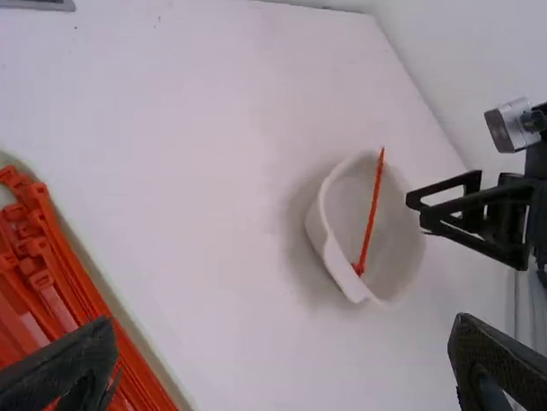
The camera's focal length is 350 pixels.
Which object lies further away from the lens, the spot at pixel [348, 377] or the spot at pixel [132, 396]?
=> spot at pixel [348, 377]
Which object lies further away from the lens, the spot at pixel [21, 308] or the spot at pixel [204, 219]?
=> spot at pixel [204, 219]
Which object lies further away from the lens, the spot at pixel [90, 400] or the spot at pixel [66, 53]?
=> spot at pixel [66, 53]
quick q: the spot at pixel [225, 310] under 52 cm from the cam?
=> Yes
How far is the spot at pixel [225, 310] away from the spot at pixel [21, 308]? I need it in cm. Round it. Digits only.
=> 12
